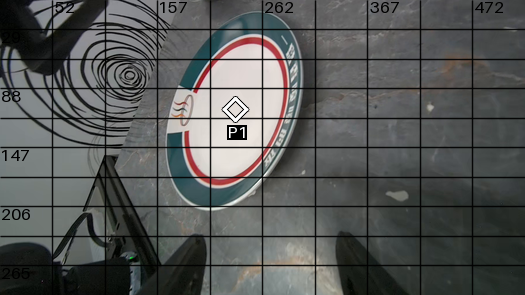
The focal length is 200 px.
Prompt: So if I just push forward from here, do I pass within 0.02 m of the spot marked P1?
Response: No

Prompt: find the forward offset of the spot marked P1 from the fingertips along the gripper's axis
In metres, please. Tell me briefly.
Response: 0.143 m.

